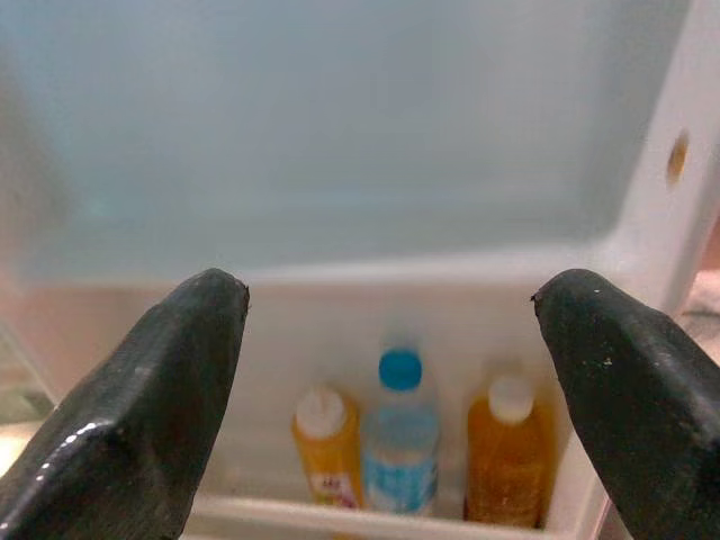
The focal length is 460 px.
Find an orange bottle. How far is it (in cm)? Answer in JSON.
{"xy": [509, 451], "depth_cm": 30.6}
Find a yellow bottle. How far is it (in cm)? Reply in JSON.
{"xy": [327, 444], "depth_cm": 34.8}
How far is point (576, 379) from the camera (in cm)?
8.3
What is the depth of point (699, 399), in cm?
5.8
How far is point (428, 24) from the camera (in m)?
0.185
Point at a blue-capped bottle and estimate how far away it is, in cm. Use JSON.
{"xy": [398, 444], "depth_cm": 32.0}
